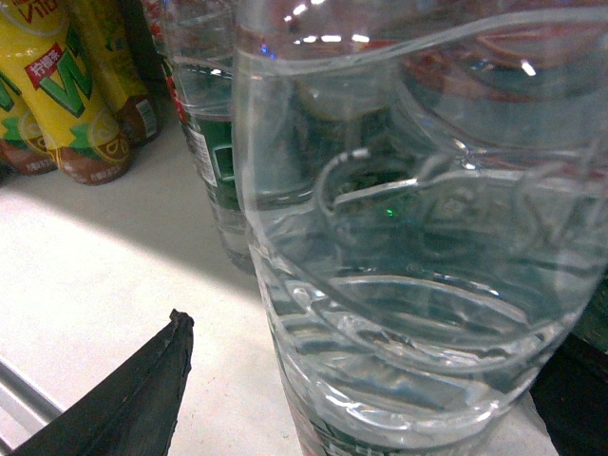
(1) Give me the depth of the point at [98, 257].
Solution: 28.1 cm
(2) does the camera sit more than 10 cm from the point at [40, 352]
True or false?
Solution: true
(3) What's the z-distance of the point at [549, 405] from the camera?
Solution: 8.5 cm
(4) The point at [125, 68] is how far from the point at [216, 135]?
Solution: 24.4 cm
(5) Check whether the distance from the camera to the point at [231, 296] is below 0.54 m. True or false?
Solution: true
